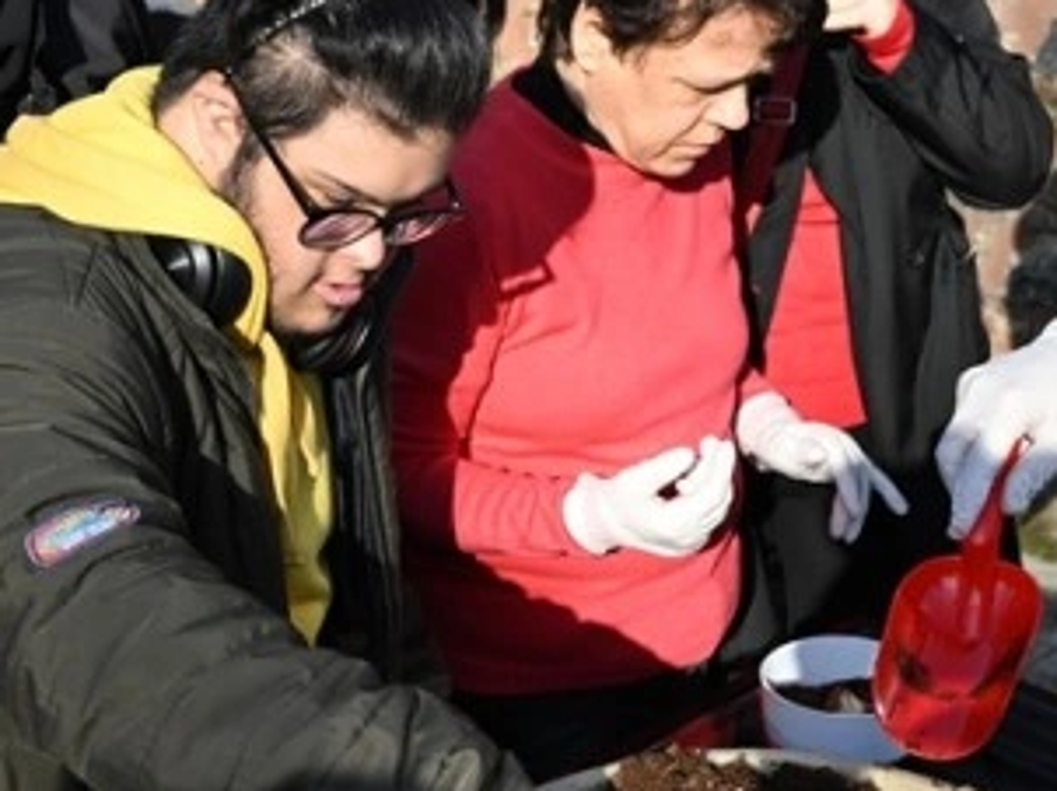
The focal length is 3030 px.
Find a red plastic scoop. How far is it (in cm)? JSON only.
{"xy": [957, 642], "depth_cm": 201.0}
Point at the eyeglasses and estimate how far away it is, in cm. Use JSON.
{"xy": [355, 218], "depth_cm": 196.5}
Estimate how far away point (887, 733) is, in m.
2.060
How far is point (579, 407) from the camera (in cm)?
242.0
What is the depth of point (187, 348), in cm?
189.3
